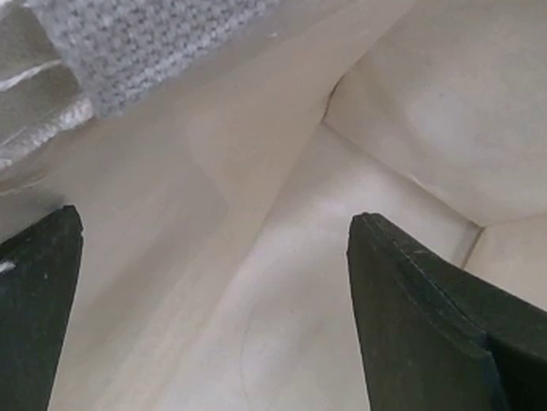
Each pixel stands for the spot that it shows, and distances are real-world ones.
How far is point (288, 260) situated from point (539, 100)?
16.7 centimetres

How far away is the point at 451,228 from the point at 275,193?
0.103m

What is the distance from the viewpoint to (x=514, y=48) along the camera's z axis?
21.5 cm

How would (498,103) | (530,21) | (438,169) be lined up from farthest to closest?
(438,169) > (498,103) > (530,21)

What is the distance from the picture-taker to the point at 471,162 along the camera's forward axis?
30.1 centimetres

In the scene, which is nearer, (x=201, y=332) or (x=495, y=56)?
(x=495, y=56)

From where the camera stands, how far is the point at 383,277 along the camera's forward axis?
0.116 metres

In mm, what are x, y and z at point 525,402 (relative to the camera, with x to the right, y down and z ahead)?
(24, 19, 62)

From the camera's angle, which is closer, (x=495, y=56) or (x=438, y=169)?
(x=495, y=56)

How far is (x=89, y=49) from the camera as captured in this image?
74 millimetres

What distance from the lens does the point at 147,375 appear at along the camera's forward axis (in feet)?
1.115

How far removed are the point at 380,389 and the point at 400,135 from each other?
0.706 ft

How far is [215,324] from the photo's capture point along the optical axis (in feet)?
1.142

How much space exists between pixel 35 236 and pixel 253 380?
0.799ft

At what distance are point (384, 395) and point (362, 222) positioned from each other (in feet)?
0.122

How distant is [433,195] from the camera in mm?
358

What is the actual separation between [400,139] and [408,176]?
39 millimetres

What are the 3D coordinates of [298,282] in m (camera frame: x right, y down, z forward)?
(0.013, 0.042, 0.354)

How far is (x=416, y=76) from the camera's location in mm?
264

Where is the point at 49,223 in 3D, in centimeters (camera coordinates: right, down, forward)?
(-4.8, 0.4, 13.1)

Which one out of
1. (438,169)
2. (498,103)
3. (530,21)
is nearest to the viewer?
(530,21)

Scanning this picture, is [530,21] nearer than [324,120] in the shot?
Yes

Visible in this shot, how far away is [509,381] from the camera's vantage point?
2.56 inches
